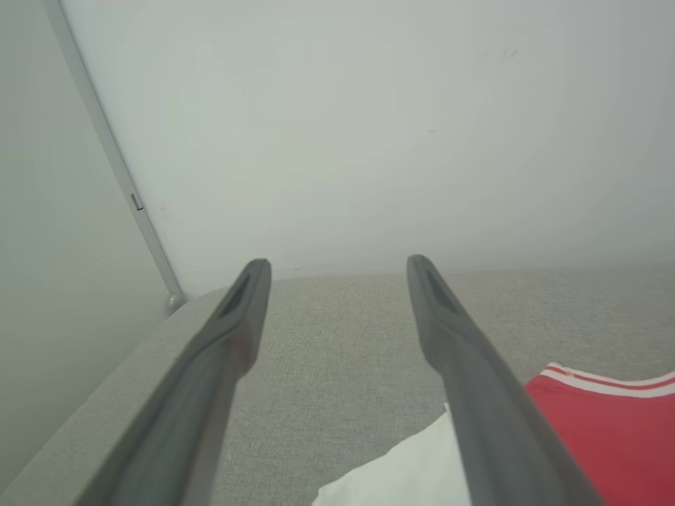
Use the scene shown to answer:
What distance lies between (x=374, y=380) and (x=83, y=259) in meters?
0.525

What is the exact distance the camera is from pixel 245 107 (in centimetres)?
55.4

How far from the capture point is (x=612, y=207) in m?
0.505

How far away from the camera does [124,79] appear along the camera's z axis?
1.856 feet

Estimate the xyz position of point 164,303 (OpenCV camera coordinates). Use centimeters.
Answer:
(-36.1, 10.5, 73.5)

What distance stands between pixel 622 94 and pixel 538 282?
1.013ft

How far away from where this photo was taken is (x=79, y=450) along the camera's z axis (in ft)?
0.987

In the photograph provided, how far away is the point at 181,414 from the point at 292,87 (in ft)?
1.790

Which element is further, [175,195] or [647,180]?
[175,195]

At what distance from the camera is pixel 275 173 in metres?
0.600

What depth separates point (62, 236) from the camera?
1.747ft

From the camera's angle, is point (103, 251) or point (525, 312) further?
point (103, 251)

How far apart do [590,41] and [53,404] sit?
90.9 centimetres

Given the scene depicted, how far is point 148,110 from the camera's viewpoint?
58.6 centimetres

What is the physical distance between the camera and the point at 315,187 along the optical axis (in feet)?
1.961

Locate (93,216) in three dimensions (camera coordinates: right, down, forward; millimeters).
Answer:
(-407, -62, 582)

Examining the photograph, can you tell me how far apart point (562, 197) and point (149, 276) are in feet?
2.498

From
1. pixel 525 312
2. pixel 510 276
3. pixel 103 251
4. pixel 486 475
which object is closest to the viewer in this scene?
pixel 486 475

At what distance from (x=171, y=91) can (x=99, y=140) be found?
0.507ft

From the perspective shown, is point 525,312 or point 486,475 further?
point 525,312

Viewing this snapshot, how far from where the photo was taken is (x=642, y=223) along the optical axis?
19.88 inches

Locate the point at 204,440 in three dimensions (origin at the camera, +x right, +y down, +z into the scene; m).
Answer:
(-0.025, 0.035, 0.065)

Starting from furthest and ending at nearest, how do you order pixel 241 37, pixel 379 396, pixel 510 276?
pixel 241 37, pixel 510 276, pixel 379 396
